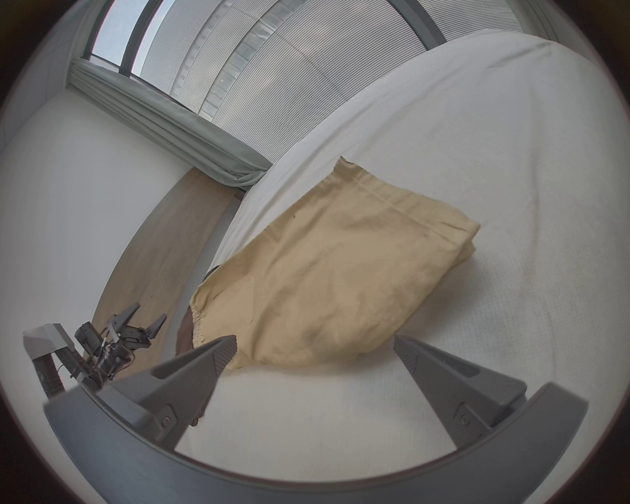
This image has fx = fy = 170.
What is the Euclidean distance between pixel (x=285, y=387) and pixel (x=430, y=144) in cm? 33.2 centimetres
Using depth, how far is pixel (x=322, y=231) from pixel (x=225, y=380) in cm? 31.7 centimetres
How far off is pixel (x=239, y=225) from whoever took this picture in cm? 80.4 centimetres
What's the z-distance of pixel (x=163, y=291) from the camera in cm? 68.5 centimetres
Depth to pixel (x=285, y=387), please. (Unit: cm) 15.3 centimetres
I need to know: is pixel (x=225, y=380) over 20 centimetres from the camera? yes
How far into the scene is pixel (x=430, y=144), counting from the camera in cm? 16.5 centimetres
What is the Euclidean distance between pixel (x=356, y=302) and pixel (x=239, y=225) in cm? 81.0 centimetres
